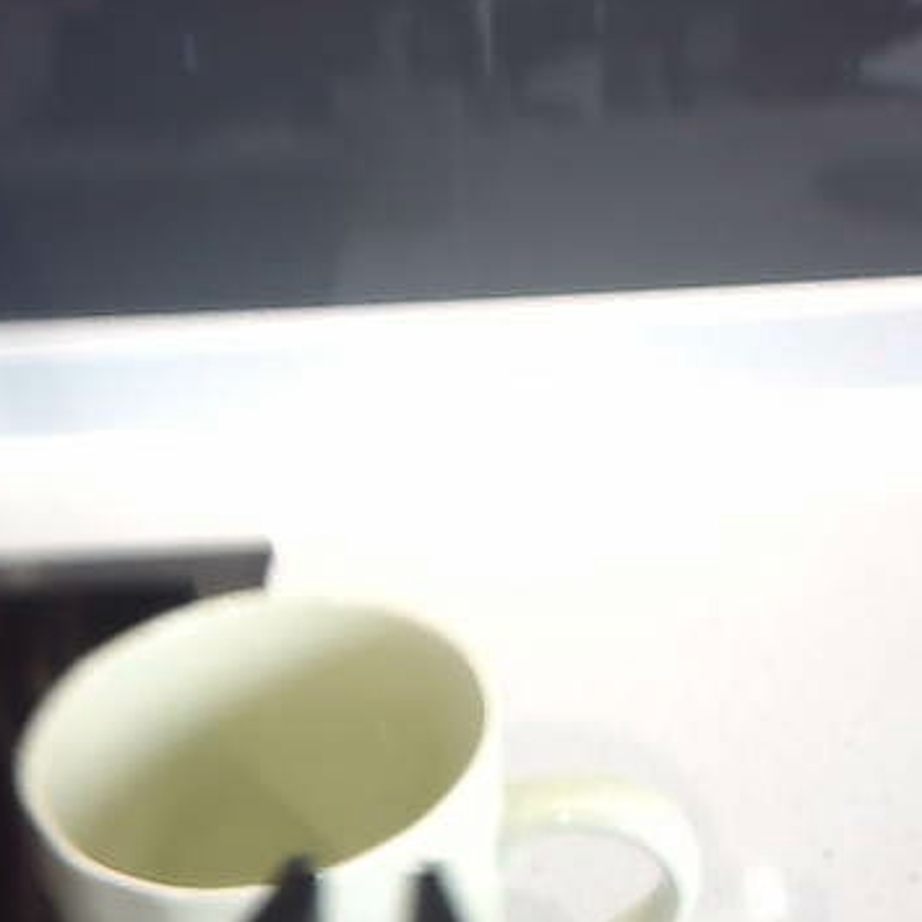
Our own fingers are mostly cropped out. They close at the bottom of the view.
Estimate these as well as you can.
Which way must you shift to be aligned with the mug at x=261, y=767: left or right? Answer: left
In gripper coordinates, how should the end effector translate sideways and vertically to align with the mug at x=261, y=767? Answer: left 4.2 cm, down 11.2 cm
